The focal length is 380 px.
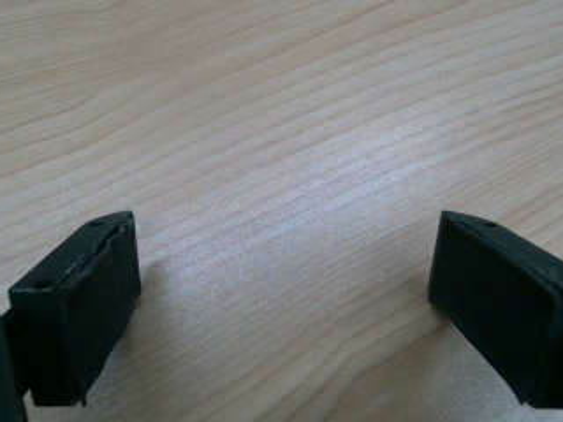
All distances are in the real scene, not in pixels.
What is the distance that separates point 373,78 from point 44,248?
0.413ft

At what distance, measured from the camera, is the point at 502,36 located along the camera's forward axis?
0.531 ft

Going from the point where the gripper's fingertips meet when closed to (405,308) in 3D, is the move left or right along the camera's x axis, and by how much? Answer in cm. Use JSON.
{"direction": "right", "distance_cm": 3.4}

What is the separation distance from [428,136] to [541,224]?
42 millimetres

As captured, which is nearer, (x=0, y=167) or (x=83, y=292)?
(x=83, y=292)

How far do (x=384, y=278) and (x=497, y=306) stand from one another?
0.036m

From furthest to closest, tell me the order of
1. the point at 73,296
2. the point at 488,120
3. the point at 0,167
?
the point at 488,120 > the point at 0,167 > the point at 73,296

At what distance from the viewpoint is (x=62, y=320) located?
5.9 cm

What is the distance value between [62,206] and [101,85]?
51mm

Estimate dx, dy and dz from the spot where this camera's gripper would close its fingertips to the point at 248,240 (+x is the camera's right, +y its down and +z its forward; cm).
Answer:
(-0.9, 0.1, -0.3)

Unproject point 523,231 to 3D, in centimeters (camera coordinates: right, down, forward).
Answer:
(7.1, 0.6, 12.0)

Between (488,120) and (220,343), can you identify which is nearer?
(220,343)

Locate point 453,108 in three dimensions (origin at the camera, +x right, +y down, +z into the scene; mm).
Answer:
(60, -36, 141)

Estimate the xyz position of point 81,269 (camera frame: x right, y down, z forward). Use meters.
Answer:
(-0.036, 0.011, 0.065)

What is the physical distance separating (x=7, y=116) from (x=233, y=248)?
0.095m

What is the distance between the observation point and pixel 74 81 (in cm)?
13.6

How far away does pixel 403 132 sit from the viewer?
0.134m

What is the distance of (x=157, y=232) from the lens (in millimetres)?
110

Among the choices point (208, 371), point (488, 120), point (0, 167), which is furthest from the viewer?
point (488, 120)

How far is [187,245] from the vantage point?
109 mm

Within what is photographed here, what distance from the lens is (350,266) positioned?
4.32 inches

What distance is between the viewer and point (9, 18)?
15.0 cm

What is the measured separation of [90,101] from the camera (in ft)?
0.431

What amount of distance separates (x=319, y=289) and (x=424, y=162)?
2.23 inches

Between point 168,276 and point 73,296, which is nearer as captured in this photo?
point 73,296

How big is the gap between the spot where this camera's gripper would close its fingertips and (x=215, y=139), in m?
0.040

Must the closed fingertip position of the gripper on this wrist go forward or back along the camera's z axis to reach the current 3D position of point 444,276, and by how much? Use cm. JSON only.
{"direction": "back", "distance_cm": 2.5}
